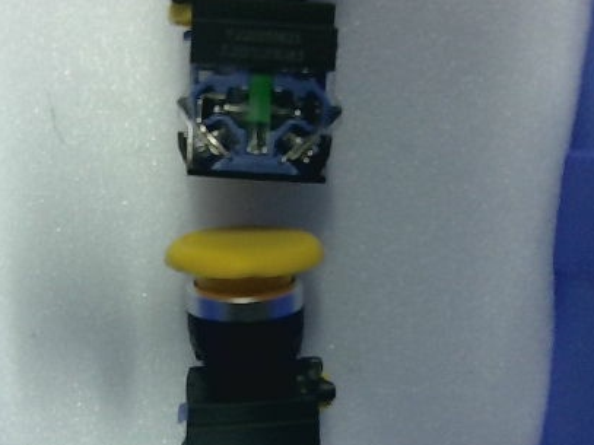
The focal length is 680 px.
The surface at (124, 63) appears at a camera distance of 7 inches.
How much farther the surface at (537, 369) is than the surface at (57, 79) from the camera: 1 inch.
From the surface at (450, 254) to the surface at (200, 390) it is 3 inches.
